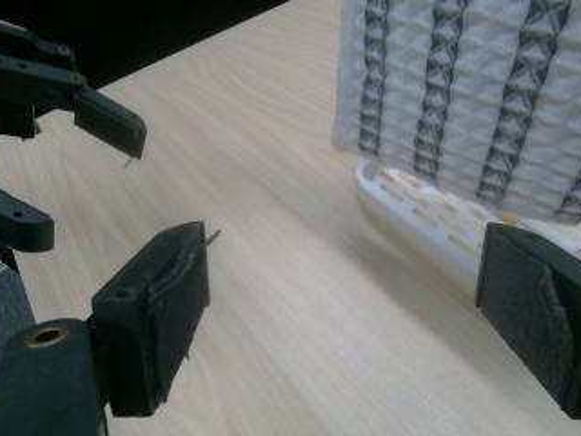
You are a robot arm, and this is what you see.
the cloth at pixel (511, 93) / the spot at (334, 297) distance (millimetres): 149
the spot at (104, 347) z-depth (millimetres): 66
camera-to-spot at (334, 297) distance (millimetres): 246
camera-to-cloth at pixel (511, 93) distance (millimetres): 151
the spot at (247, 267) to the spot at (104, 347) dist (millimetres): 207
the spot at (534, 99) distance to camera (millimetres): 146
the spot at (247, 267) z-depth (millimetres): 272
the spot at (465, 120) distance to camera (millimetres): 173
